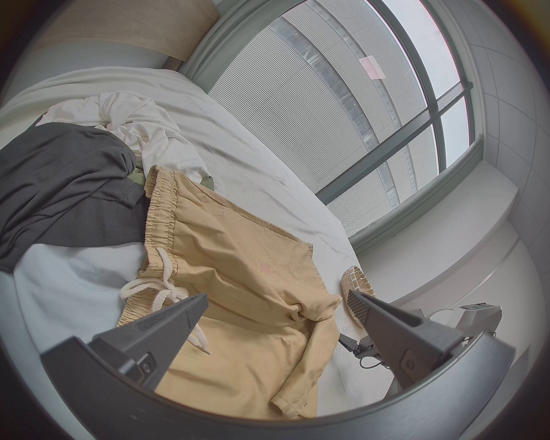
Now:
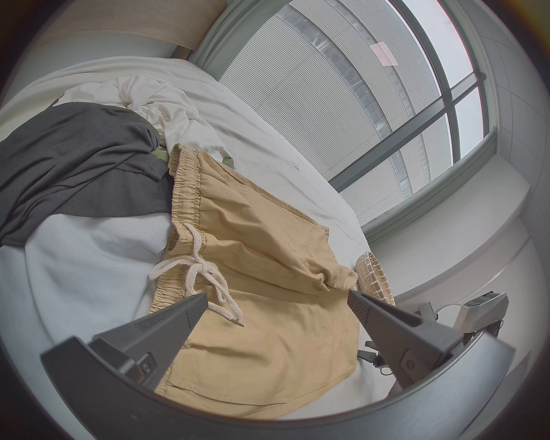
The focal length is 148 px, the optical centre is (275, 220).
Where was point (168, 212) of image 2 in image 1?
[141, 240]
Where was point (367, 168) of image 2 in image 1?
[354, 180]
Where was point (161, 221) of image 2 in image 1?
[134, 251]
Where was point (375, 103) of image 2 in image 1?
[362, 116]
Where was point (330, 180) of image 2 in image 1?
[317, 193]
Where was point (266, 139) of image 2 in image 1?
[251, 154]
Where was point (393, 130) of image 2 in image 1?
[380, 141]
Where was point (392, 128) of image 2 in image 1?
[379, 140]
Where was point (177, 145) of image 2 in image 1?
[154, 167]
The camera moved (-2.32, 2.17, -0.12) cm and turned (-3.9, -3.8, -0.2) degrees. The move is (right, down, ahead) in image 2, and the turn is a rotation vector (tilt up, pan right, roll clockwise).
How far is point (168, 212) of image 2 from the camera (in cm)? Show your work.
Same point in image 1: (141, 240)
Lens distortion: too large to triangulate
Depth: about 13.8 cm
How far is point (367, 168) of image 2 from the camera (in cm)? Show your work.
Same point in image 1: (354, 180)
Lens distortion: too large to triangulate
Depth: about 118.2 cm
